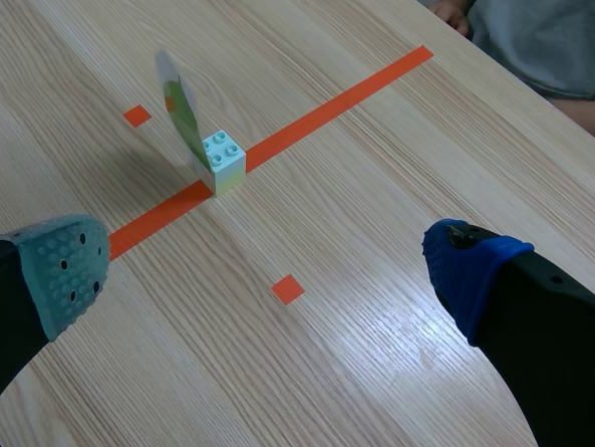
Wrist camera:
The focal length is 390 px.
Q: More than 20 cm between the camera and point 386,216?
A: Yep
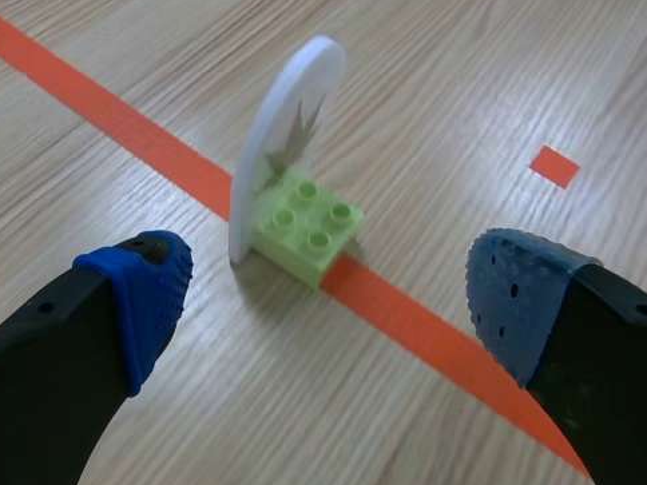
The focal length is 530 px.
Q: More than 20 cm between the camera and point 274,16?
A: Yep
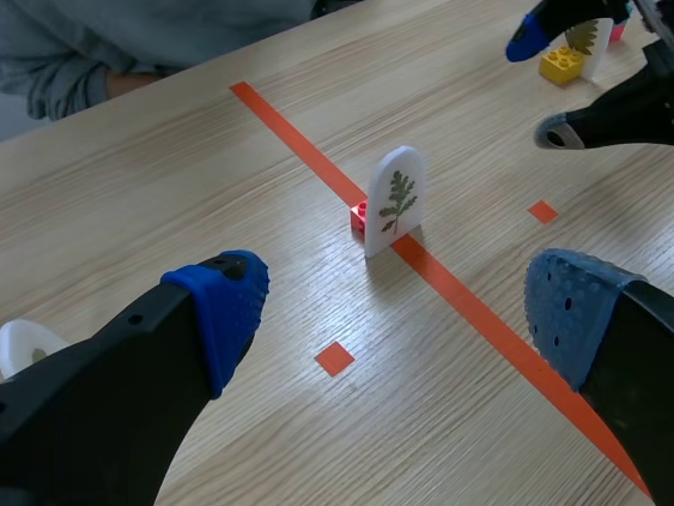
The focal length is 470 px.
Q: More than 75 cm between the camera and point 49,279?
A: Nope
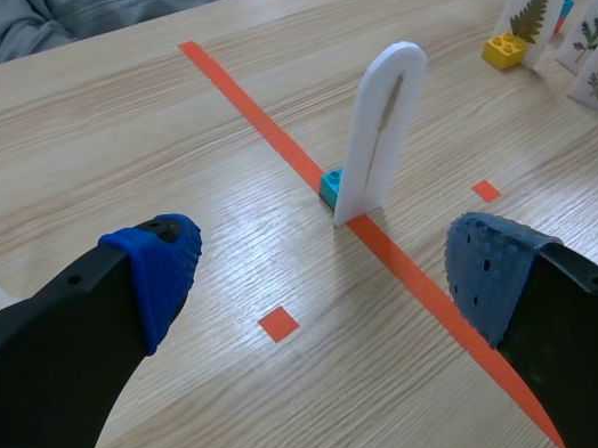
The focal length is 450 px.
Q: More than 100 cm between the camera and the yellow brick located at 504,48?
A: Nope
